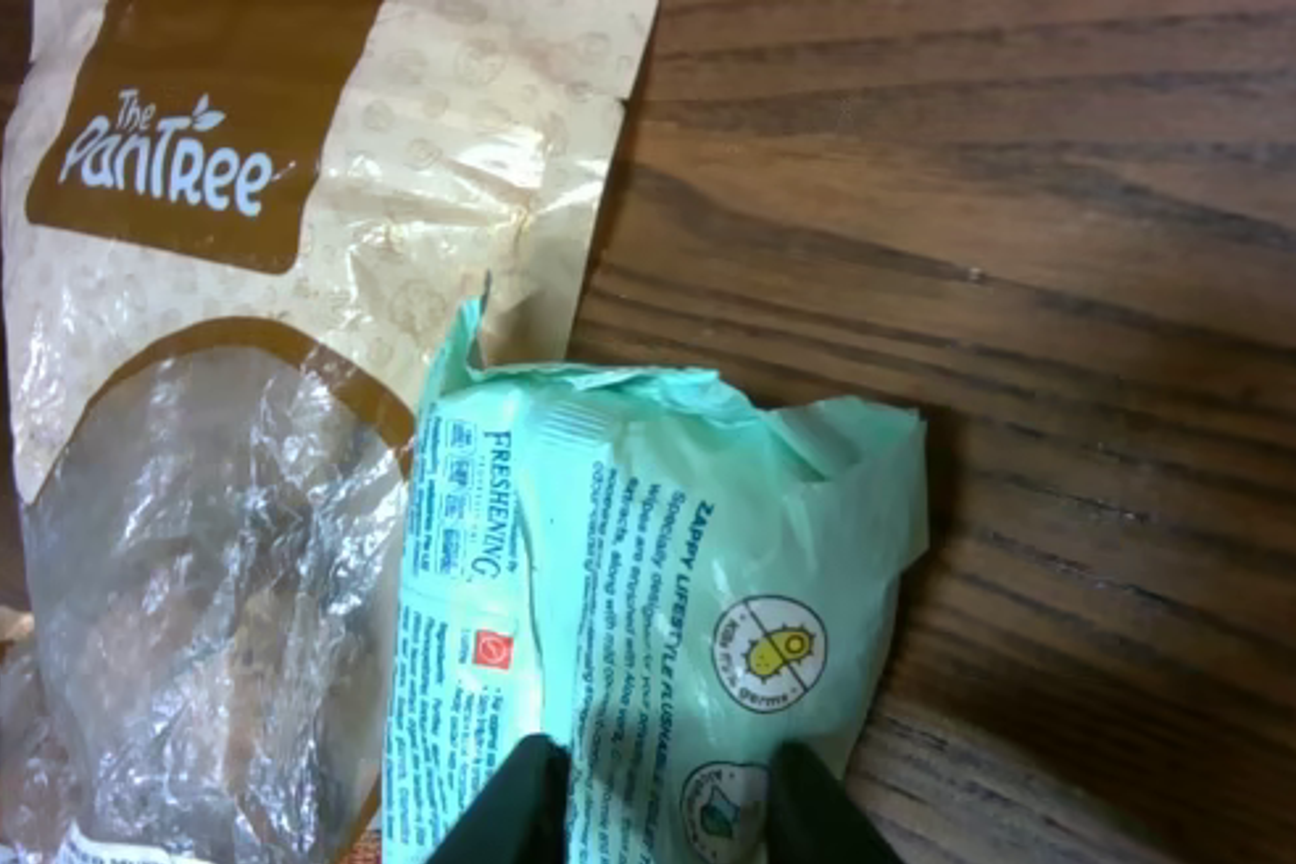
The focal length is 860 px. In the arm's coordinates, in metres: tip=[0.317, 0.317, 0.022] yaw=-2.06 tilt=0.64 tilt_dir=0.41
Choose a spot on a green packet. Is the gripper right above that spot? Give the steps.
Green packet: at (665, 536)
Spot straight below the gripper: (690, 781)
Gap right in the image ≈ -0.003 m
Gap up in the image ≈ 0.028 m
Image right, in the arm's axes = (cos(yaw), sin(yaw)) = (cos(-2.06), sin(-2.06)) = (-0.470, -0.883)
Image up, in the arm's axes = (-sin(yaw), cos(yaw)) = (0.883, -0.470)
Move = gap right * image right + gap up * image up = -0.003 * (-0.470, -0.883) + 0.028 * (0.883, -0.470) = (0.026, -0.011) m
New position = tip + move = (0.317, 0.317) + (0.026, -0.011) = (0.343, 0.306) m
Length of the move = sqrt(0.026^2 + (-0.011)^2) = 0.028 m
Lined up (within 0.02 m)? 0.028 >= 0.02, so no
